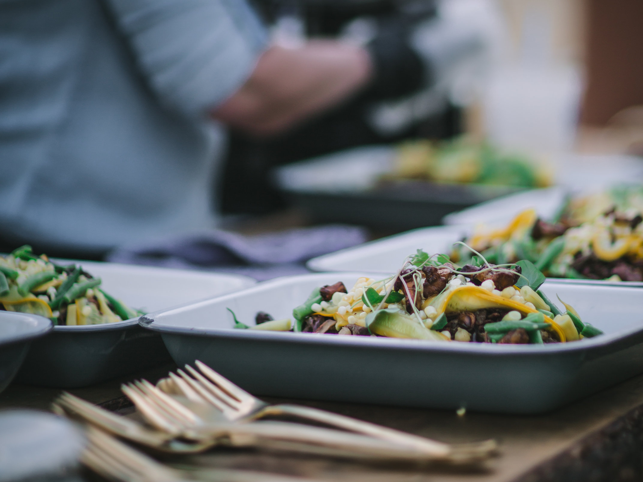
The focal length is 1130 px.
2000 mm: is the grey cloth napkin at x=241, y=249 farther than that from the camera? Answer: No
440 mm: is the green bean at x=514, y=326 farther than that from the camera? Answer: Yes
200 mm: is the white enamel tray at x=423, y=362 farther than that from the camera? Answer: Yes
